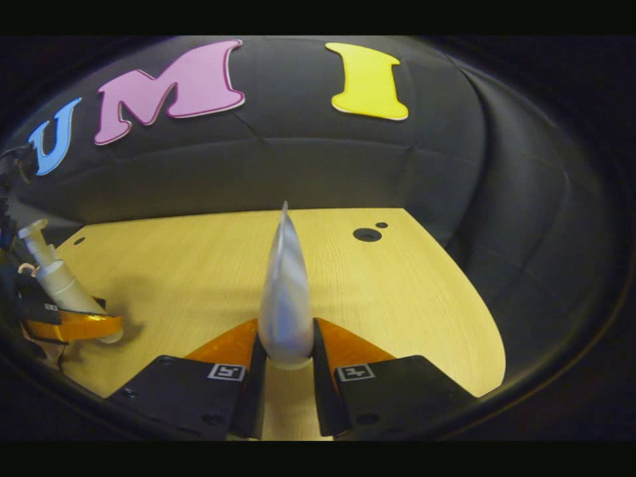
Query: What is the distance between the camera and the point at (205, 353)? Roughly is fine.
Result: Close to 7 cm.
Query: depth from camera for the point at (203, 130)
Roughly is fine.
Result: Approximately 30 cm.
Query: Give me the depth of the point at (301, 189). Roughly is fine.
Result: 45 cm or so.
Query: Tell me which of the point at (211, 368) and the point at (345, 284) is more distant from the lens.
Result: The point at (345, 284).
Query: Quick one: depth of the point at (373, 191)? Roughly is fine.
Result: I'd estimate 47 cm.
Query: Estimate how far from the lens the point at (273, 356) is. Roughly is fine.
Result: Roughly 9 cm from the viewpoint.
Query: What's the length of the vector from the point at (203, 130) to the point at (373, 191)? Roughly is fine.
Result: The distance is about 42 cm.
